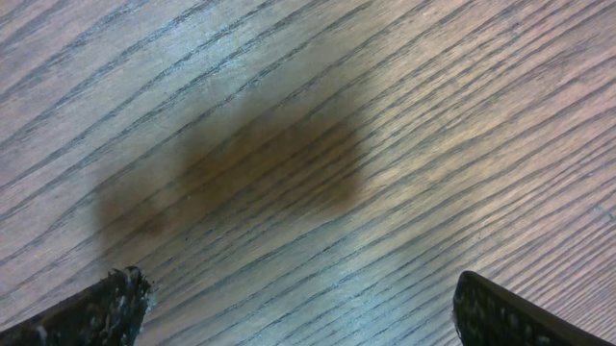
depth from camera for the spot at pixel (x=439, y=111)
Reply in plain English.
The depth is 12.6 cm.
Pick the farther one: the spot at pixel (x=553, y=145) or the spot at pixel (x=115, y=300). Reply in plain English.
That's the spot at pixel (x=553, y=145).
For the spot at pixel (x=72, y=237) and the spot at pixel (x=521, y=160), whose distance to the camera is larger? Reply in plain English.
the spot at pixel (x=521, y=160)
Depth reading at the spot at pixel (x=242, y=233)? Reply in plain English.
About 12.1 cm from the camera.
How far does the spot at pixel (x=304, y=251) lie from the point of view of this shot? Reply in plain English.
I'd say 12.6 cm.
